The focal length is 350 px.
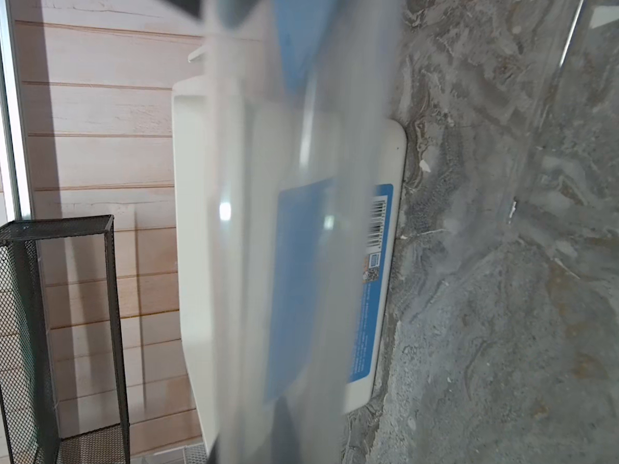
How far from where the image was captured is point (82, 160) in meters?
0.495

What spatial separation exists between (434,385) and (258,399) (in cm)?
14.9

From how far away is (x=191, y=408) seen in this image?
2.134ft

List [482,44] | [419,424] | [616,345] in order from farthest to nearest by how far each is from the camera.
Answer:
[419,424], [482,44], [616,345]

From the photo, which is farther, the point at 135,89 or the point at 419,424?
the point at 135,89

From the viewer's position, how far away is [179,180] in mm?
414

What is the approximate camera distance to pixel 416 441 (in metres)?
0.336

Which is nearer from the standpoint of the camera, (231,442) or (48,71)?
(231,442)

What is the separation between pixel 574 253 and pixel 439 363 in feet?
0.439

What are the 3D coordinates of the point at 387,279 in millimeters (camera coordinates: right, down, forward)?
(69, 41, 337)

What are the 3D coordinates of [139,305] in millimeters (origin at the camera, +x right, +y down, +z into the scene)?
(-293, 118, 575)

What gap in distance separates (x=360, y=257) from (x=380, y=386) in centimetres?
14.8

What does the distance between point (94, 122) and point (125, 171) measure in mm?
80

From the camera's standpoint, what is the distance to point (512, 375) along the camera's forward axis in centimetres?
24.9

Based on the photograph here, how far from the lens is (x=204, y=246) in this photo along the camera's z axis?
17.82 inches

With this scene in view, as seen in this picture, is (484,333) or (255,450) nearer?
(255,450)

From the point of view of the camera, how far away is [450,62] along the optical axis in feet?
0.871

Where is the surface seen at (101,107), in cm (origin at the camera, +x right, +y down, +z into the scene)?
(-31.8, -17.8, 49.3)

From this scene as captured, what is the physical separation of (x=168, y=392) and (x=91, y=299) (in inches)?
8.45

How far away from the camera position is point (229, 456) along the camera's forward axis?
7.4 cm

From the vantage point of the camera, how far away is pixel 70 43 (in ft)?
1.510

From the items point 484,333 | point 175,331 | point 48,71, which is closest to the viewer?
point 484,333

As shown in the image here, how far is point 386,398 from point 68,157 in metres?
0.525
